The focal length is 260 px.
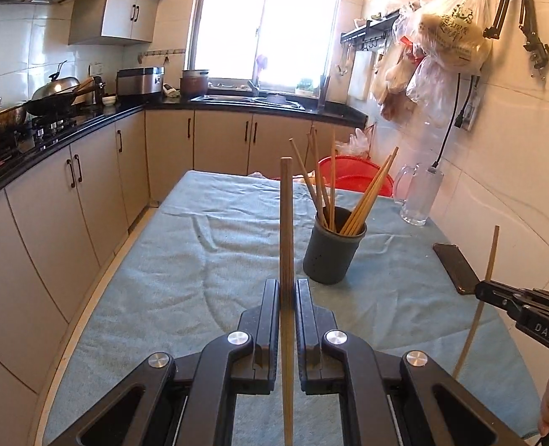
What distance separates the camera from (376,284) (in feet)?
1.34

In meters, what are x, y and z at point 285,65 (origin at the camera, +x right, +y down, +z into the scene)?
(0.077, -1.263, 1.795)

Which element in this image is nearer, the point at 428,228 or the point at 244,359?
the point at 244,359

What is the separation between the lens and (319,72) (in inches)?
70.93

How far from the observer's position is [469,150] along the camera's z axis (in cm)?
59.8

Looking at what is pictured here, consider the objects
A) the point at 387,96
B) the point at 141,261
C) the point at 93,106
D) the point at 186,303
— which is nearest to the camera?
the point at 186,303

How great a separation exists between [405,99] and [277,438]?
1200 mm

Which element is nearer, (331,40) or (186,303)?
(186,303)

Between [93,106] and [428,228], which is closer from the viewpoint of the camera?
[428,228]

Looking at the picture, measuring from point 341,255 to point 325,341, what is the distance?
0.991ft

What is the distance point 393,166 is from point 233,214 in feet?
2.92

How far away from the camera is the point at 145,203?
66.36 inches

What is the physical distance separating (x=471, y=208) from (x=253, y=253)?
2.084ft

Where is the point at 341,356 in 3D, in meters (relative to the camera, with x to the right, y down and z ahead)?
(0.020, 0.041, 0.070)

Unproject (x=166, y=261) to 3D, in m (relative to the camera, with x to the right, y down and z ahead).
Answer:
(-0.174, 0.061, 0.389)

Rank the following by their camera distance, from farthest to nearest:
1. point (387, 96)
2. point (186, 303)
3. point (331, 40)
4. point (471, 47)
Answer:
point (331, 40), point (387, 96), point (471, 47), point (186, 303)

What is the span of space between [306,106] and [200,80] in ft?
2.64

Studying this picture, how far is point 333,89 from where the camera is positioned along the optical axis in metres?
1.78

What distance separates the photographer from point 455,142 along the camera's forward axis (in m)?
0.66

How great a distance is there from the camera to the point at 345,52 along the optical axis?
1.57 metres

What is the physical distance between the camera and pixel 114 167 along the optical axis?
1.20m

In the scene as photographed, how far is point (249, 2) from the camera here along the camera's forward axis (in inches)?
59.44

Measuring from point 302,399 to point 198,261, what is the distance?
26.1cm
